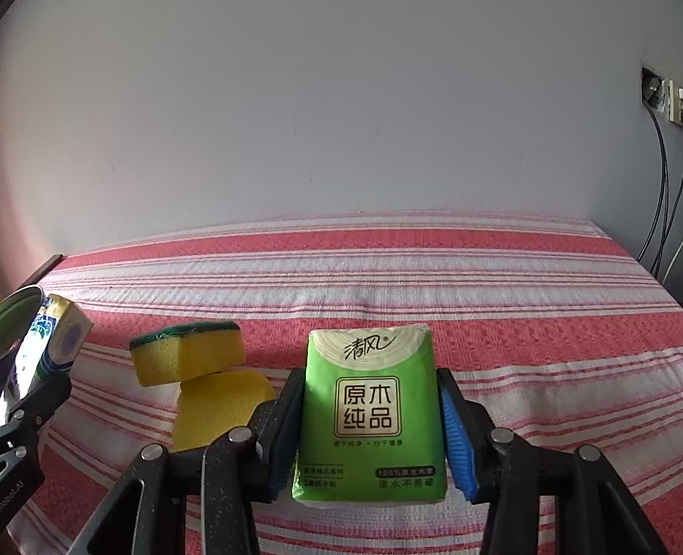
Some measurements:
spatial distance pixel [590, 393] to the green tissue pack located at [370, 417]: 6.4 inches
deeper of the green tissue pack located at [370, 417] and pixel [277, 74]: pixel [277, 74]
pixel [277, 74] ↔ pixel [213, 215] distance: 9.0 inches
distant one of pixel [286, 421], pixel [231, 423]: pixel [231, 423]
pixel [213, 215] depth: 17.3 inches
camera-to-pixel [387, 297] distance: 10.0 inches
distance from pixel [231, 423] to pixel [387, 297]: 6.5 inches
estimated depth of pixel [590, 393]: 5.5 inches
